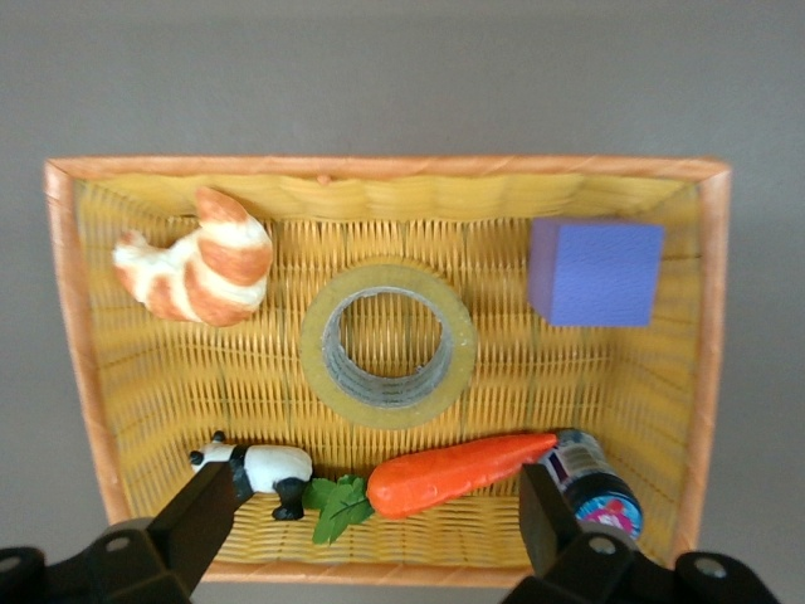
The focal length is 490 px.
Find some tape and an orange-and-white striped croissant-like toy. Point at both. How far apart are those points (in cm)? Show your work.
Tape: pixel (375, 402), depth ≈ 32.4 cm
Orange-and-white striped croissant-like toy: pixel (208, 279), depth ≈ 30.2 cm
Offset in the image plane ≈ 13.0 cm
Depth offset = 32.4 - 30.2 = 2.2 cm
Distance = sqrt(offset in the image plane^2 + depth offset^2) = sqrt(13.0^2 + 2.2^2) = 13.2 cm
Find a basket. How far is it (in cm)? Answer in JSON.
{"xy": [164, 384], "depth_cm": 35.8}
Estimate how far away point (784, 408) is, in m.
0.374
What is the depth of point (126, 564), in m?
0.097
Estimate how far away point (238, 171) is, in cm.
28.3
